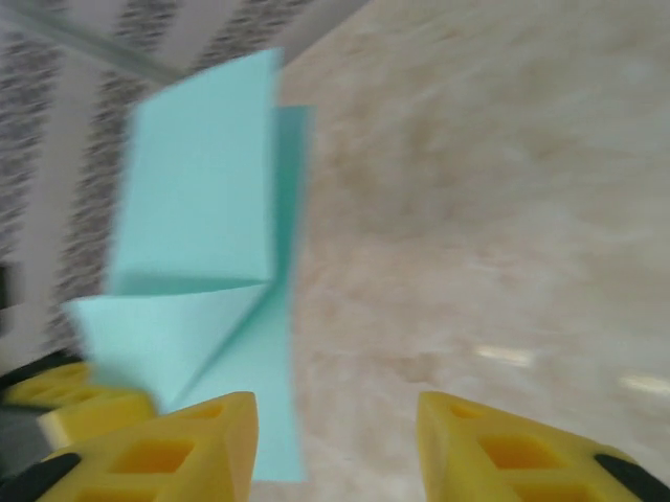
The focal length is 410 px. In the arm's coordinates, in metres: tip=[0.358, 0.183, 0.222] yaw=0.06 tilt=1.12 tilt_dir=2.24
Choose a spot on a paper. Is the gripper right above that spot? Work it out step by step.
Paper: pixel (186, 326)
Going straight down, the gripper lands at: (633, 411)
Gap right in the image ≈ -0.084 m
Gap up in the image ≈ 0.032 m
Image right, in the arm's axes = (cos(yaw), sin(yaw)) = (cos(0.06), sin(0.06)) = (0.998, 0.060)
Image up, in the arm's axes = (-sin(yaw), cos(yaw)) = (-0.060, 0.998)
Move = gap right × image right + gap up × image up = -0.084 × (0.998, 0.060) + 0.032 × (-0.060, 0.998) = (-0.086, 0.027) m
New position = tip + move = (0.358, 0.183) + (-0.086, 0.027) = (0.272, 0.210) m
Distance to move = √((-0.086)² + 0.027²) = 0.090 m
Lined up (within 0.02 m)? 0.090 ≥ 0.02, so no
